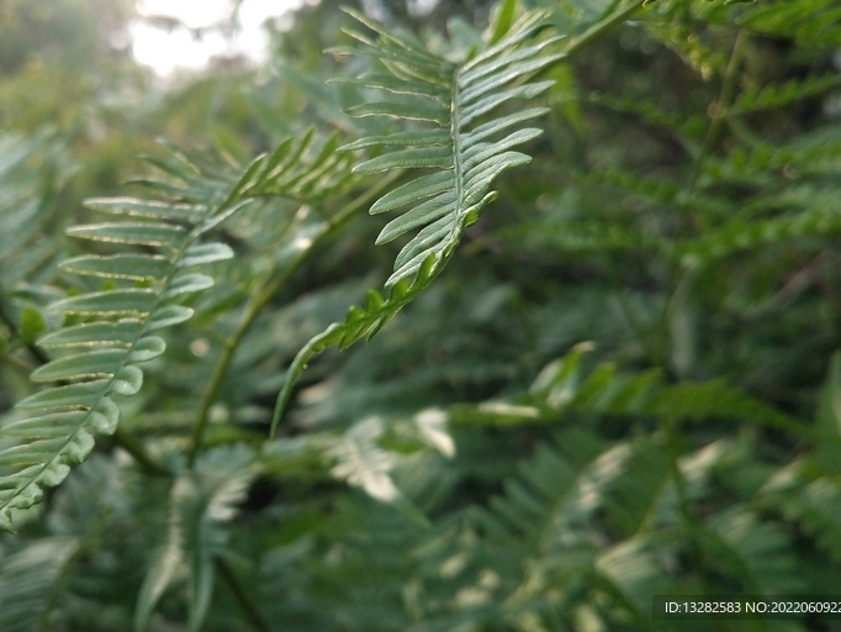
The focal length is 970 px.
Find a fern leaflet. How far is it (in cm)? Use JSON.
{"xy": [434, 148], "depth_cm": 20.1}
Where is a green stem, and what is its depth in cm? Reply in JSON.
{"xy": [264, 300], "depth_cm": 30.3}
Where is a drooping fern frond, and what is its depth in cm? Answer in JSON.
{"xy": [115, 328], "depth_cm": 22.9}
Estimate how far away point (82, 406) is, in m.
0.216
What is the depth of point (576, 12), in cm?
24.8
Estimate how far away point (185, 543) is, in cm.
30.3
